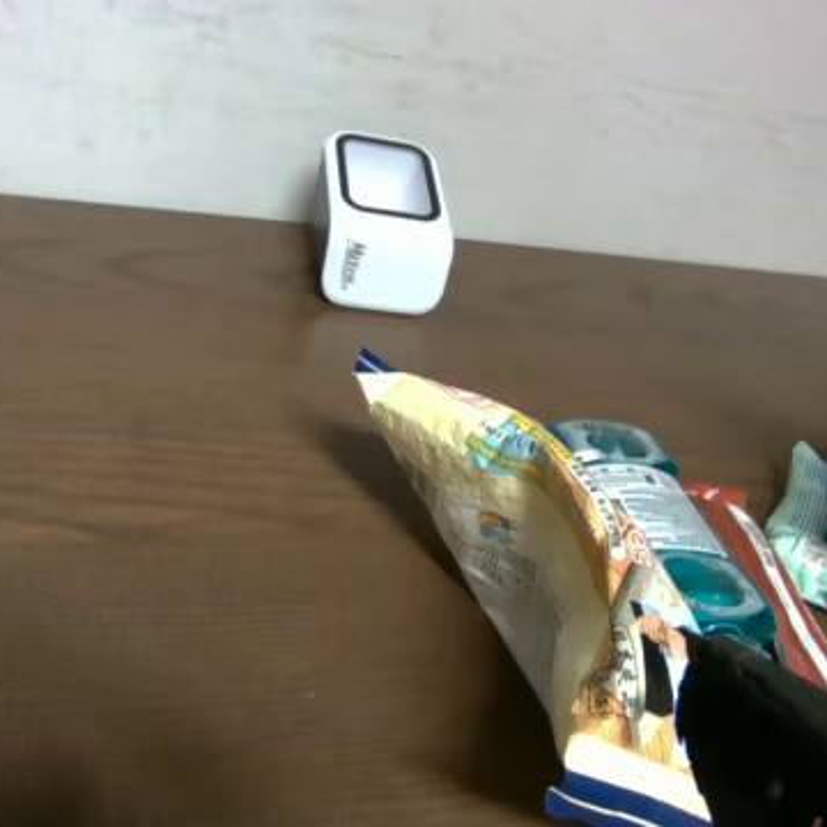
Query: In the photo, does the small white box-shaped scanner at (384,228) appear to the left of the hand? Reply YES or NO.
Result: NO
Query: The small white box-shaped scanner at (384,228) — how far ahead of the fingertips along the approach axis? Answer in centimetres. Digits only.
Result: 42.9
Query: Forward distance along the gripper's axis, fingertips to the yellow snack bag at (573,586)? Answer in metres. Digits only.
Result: 0.121
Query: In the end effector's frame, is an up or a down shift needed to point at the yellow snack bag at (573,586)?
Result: down
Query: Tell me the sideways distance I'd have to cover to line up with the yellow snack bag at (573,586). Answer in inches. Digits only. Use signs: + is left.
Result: -3.2
